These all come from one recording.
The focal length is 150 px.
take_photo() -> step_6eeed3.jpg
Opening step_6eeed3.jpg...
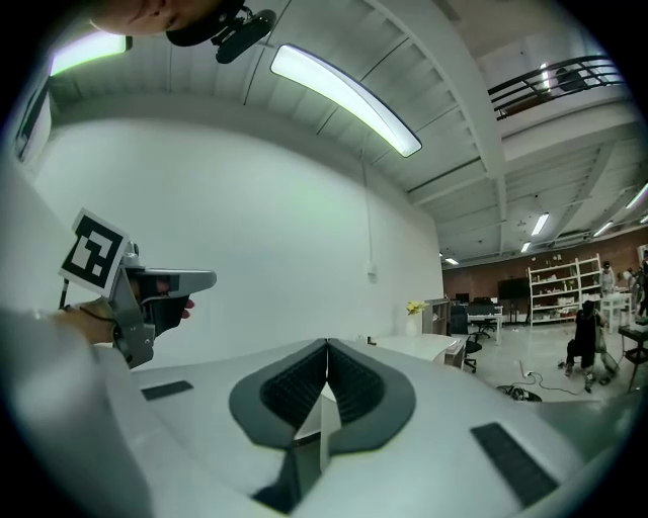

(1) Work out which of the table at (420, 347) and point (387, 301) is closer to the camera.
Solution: table at (420, 347)
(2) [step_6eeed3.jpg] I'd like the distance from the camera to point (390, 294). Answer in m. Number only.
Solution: 1.38
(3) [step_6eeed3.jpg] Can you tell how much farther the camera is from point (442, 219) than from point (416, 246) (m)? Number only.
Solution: 0.78
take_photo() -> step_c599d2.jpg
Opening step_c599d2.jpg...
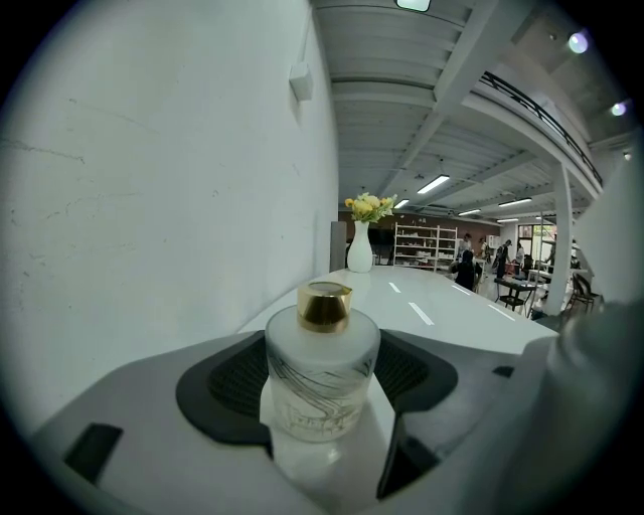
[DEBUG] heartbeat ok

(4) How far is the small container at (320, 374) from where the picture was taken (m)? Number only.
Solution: 0.06
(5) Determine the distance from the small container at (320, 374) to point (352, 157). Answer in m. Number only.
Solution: 3.53
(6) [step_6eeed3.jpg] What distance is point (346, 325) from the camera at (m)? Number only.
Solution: 1.04
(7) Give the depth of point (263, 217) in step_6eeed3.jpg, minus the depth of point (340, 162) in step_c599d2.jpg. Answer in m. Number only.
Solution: -2.18
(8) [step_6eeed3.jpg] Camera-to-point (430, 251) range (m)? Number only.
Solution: 2.20
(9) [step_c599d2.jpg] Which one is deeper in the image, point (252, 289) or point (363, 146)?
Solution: point (363, 146)
